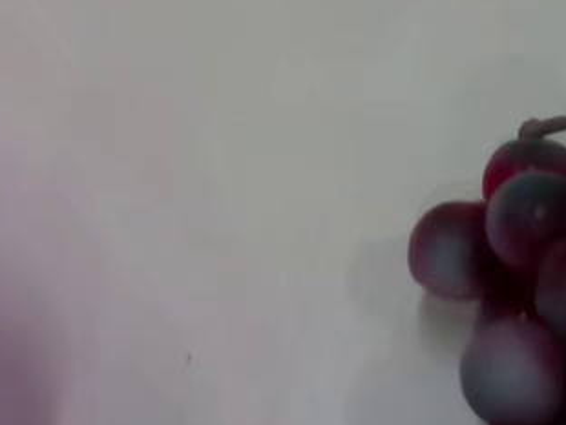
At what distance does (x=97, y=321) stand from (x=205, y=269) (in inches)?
0.99

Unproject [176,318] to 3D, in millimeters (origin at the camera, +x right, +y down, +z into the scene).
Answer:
(-22, 22, 231)

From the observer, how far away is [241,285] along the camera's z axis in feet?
0.762

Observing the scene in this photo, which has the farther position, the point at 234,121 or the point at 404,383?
the point at 234,121

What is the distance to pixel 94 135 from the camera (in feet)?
0.836

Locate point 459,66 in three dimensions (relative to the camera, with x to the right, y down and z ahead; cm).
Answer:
(4.0, -3.3, 25.0)

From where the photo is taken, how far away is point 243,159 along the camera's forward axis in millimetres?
246

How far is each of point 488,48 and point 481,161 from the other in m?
0.030

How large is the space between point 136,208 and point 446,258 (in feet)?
0.252

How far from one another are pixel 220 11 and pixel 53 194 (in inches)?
2.37

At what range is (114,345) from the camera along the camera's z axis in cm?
23.0

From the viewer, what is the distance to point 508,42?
25.1 cm

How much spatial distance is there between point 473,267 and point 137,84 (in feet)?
0.329

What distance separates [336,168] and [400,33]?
38 mm

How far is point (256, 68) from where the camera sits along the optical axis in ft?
0.843

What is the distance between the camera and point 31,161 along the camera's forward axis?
0.254 m

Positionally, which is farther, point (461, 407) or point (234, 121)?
point (234, 121)

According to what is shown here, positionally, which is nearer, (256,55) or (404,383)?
(404,383)

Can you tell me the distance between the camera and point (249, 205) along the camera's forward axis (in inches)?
9.48

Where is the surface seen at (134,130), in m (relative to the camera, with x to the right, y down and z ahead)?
(-0.034, -0.019, 0.254)

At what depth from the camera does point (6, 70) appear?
0.267 meters
